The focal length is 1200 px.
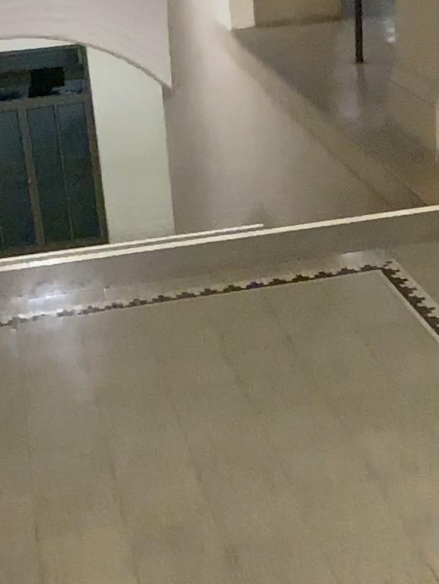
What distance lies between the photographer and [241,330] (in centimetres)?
366

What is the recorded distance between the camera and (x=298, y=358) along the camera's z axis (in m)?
3.46

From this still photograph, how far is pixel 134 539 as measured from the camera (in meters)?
2.69

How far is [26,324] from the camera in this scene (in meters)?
3.81

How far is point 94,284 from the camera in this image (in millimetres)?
4006

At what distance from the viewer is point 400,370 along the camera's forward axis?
10.9 ft

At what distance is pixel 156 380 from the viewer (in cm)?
340

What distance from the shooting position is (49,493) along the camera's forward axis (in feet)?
9.45
